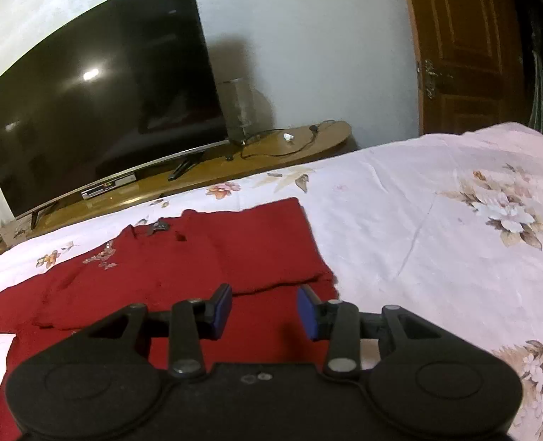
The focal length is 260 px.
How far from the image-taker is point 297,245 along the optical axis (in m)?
0.300

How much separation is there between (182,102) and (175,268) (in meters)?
0.692

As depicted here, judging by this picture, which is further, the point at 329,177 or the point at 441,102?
the point at 441,102

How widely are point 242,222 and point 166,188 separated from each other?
537 millimetres

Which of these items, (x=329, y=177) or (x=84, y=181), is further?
(x=84, y=181)

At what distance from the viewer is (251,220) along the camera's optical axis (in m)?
0.357

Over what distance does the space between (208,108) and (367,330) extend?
34.59 inches

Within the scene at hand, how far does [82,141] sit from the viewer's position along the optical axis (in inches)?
30.30

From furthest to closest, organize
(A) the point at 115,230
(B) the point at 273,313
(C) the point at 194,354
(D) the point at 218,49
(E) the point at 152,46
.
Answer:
(D) the point at 218,49
(E) the point at 152,46
(A) the point at 115,230
(B) the point at 273,313
(C) the point at 194,354

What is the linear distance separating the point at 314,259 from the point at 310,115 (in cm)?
99.0

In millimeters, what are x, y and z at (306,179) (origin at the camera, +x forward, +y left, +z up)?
(456, -62, 72)

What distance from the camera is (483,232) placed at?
0.838 ft

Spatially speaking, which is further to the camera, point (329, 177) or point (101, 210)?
point (101, 210)

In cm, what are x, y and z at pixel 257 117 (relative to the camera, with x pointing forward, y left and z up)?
(108.6, 5.9, 45.1)

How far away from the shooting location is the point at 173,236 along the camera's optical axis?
36.3 cm

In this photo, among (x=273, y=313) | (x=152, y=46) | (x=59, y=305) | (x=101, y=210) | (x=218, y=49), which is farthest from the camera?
(x=218, y=49)

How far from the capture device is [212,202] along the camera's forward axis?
1.474 feet

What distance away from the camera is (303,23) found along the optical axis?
0.884 m

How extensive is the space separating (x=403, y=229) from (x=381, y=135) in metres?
1.060

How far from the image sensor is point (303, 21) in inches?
34.58

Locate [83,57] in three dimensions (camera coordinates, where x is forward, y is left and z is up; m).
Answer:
(0.607, 0.654, 0.578)

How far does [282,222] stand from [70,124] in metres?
0.931

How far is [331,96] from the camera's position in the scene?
106.9 centimetres
